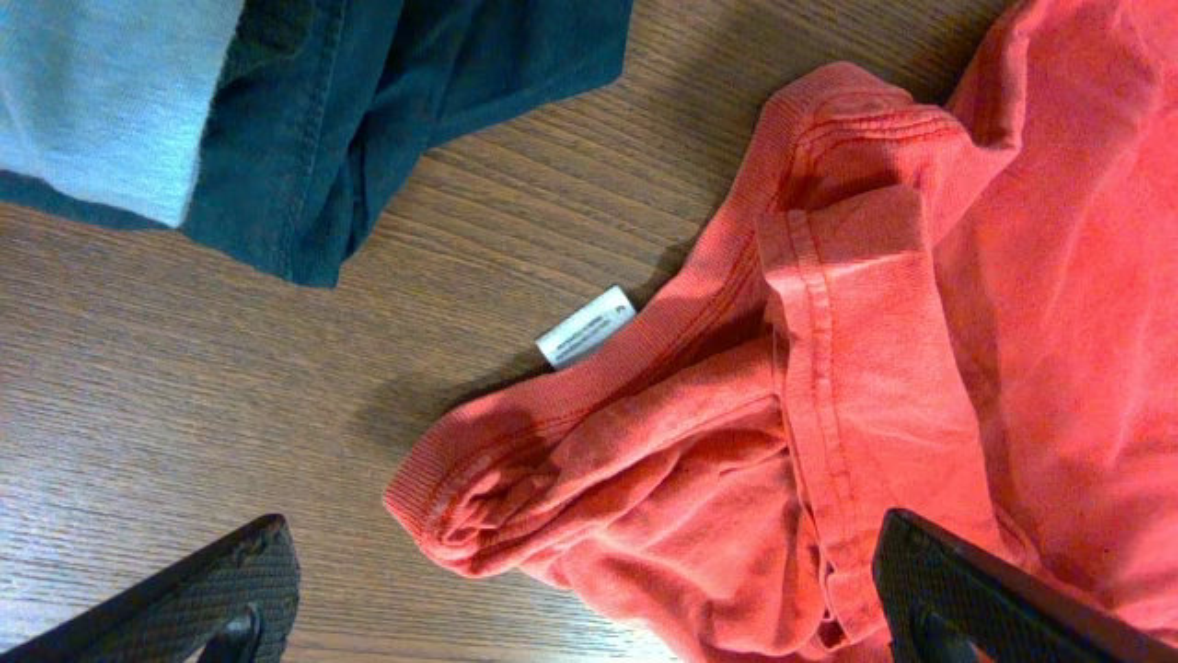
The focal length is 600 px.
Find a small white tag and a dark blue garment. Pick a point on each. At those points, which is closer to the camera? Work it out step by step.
Small white tag: pixel (571, 341), depth ≈ 20.0 cm
Dark blue garment: pixel (407, 72), depth ≈ 14.4 cm
Depths: 14.4 < 20.0
Closer to the camera: dark blue garment
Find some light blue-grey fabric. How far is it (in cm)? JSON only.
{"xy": [113, 63], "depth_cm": 9.8}
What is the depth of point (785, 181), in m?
0.182
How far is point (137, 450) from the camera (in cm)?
18.2
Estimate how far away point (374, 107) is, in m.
0.146
